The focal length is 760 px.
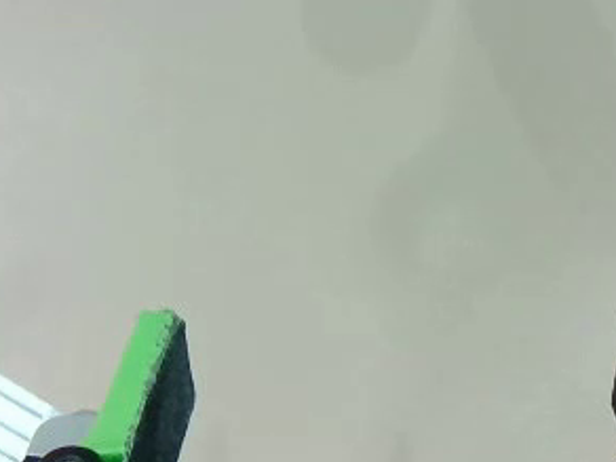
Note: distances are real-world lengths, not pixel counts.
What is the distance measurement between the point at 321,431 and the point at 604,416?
15.6 cm

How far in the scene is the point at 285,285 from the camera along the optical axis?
376 mm

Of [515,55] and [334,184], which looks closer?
[515,55]

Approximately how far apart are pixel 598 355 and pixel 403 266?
0.119 meters

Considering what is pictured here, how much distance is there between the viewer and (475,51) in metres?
0.331

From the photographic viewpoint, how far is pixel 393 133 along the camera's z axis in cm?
34.6

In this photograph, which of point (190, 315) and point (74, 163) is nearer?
point (74, 163)

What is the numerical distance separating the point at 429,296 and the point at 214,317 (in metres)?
0.108

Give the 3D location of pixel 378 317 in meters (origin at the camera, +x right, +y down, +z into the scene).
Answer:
(0.035, 0.043, 0.380)

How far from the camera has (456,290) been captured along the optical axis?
37.3 centimetres

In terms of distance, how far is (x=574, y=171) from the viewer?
349 mm

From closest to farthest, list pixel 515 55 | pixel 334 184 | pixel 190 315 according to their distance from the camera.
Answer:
pixel 515 55 → pixel 334 184 → pixel 190 315

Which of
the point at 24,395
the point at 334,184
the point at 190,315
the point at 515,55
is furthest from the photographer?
the point at 24,395

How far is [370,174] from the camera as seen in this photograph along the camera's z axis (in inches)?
13.93

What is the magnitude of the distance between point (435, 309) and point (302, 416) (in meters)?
0.094

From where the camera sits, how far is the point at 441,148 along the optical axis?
348 millimetres

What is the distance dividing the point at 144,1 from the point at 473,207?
0.180 m

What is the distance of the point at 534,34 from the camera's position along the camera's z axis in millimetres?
326

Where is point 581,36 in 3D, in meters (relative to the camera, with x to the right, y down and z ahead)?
(0.124, -0.088, 0.325)

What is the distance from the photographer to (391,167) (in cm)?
35.2

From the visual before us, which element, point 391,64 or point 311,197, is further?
point 311,197

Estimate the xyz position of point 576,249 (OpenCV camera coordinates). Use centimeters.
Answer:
(13.2, 1.1, 36.3)

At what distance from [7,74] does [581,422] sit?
0.350 m
